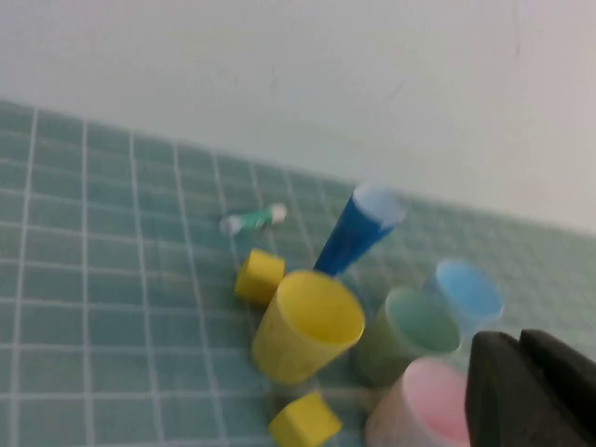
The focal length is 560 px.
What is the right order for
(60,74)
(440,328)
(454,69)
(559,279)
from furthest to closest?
(559,279) > (454,69) > (60,74) > (440,328)

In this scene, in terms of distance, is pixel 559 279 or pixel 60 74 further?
pixel 559 279

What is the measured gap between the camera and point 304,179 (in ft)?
2.359

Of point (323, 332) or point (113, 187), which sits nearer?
point (323, 332)

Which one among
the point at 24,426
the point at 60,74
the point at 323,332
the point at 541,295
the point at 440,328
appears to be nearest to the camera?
the point at 24,426

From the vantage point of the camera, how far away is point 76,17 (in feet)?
1.720

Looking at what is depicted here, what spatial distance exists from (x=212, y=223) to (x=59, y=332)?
0.652ft

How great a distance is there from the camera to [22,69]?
548mm

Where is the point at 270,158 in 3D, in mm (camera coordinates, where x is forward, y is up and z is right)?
(705, 88, -35)

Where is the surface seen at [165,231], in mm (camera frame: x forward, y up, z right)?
(540, -2, -127)

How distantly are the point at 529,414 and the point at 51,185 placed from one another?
1.662 ft

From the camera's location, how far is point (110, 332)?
0.440m

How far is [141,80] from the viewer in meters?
0.585

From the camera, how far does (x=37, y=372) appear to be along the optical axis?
0.395m

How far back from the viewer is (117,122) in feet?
2.015

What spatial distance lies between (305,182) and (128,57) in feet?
0.848

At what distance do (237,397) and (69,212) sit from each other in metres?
0.219

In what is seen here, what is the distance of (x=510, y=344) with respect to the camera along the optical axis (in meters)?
0.106

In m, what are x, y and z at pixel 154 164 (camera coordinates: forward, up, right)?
(0.601, 0.069, -0.153)

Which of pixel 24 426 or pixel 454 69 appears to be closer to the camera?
pixel 24 426

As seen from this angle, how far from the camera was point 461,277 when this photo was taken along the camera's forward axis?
2.018ft

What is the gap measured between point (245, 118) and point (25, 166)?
239 millimetres

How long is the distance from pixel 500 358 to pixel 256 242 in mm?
497
